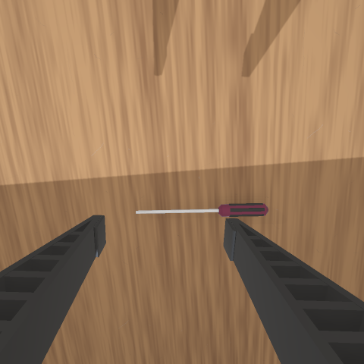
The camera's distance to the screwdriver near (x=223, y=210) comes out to twenty-three centimetres.
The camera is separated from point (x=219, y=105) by twenty-two centimetres.
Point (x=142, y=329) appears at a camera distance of twenty-seven centimetres.
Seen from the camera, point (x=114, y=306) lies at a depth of twenty-six centimetres.
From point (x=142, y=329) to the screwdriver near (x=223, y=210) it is eighteen centimetres.
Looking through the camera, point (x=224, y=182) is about twenty-four centimetres away.
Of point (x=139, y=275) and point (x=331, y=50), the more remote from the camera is point (x=139, y=275).
